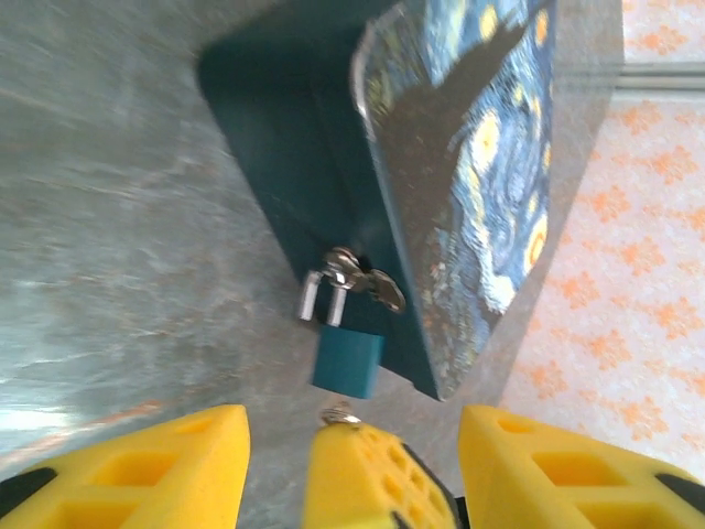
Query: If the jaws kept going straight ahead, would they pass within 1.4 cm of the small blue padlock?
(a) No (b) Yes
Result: (a)
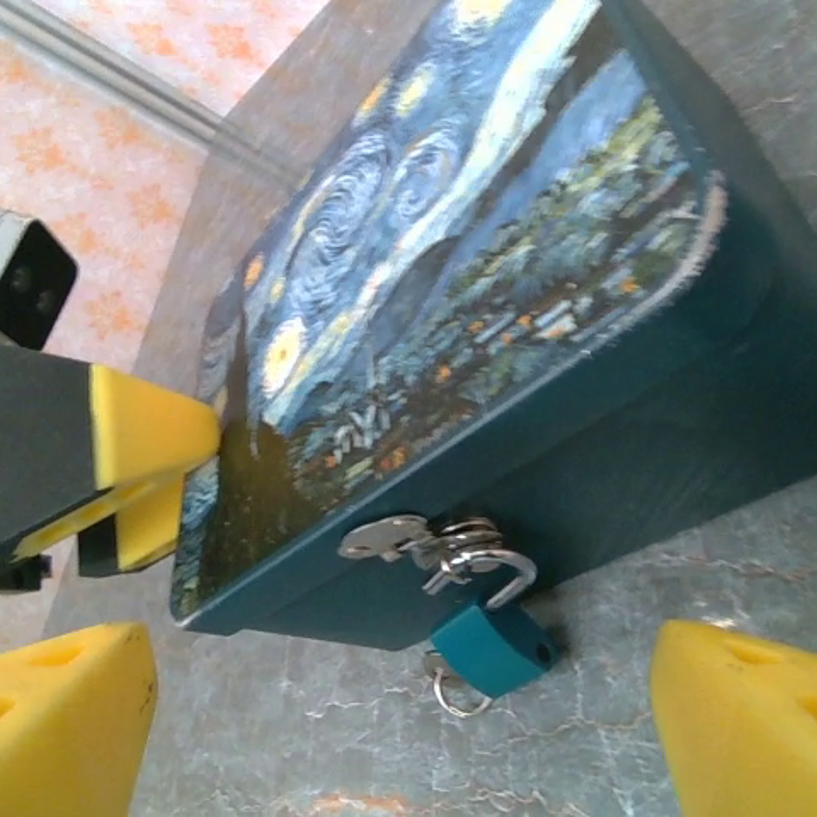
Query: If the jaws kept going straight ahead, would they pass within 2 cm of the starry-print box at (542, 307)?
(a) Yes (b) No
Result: (b)
